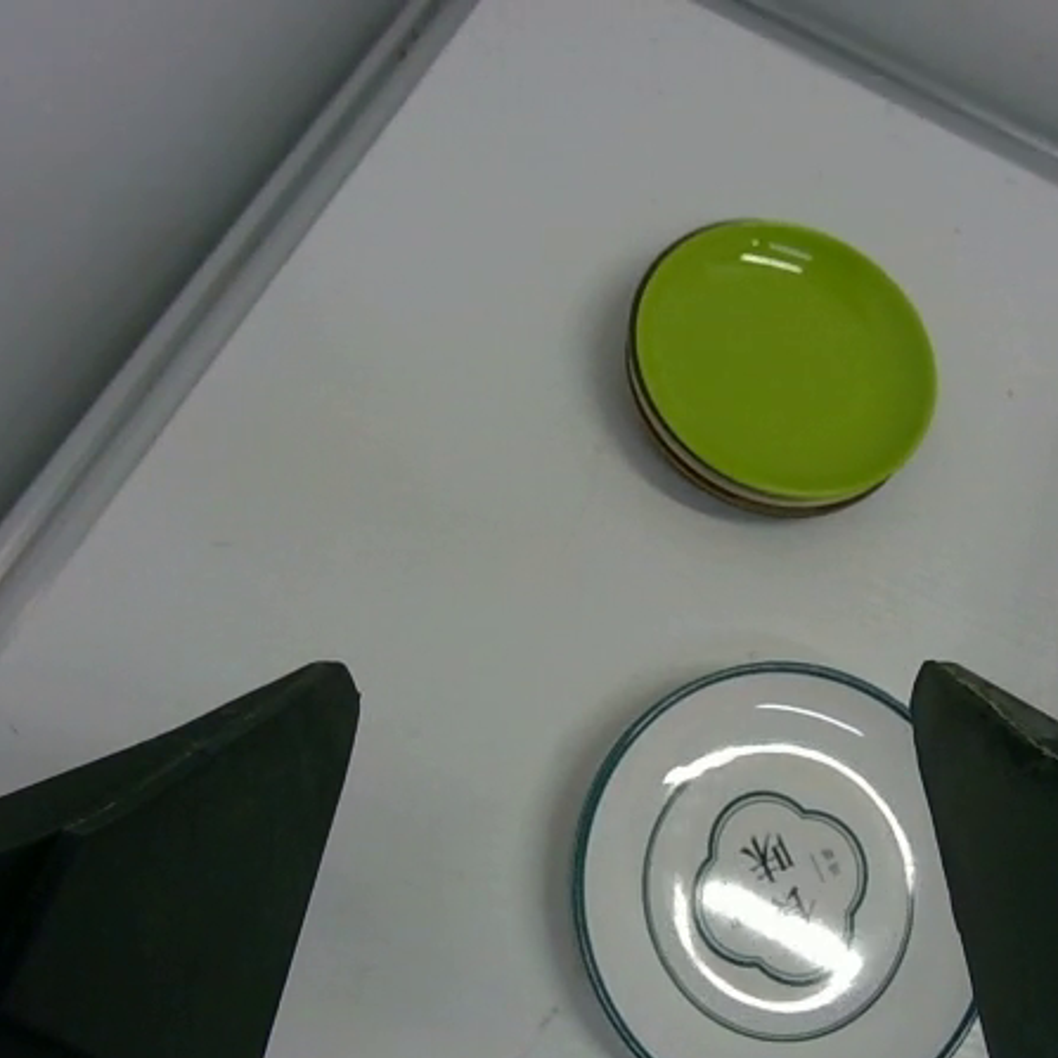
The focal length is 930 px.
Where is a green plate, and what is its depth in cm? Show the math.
Pixel: (786, 365)
Edge pixels: (672, 247), (895, 470)
Apparent size = √((895 - 672)² + (470 - 247)²) = 315 px
Actual size ≈ 15.4 cm
Depth = focal length · actual size / apparent size = 930 · 15.4 / 315 = 45.5 cm
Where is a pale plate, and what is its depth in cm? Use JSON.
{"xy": [770, 945], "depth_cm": 38.0}
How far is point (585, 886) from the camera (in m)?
0.370
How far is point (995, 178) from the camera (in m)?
0.562
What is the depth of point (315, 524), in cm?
40.8
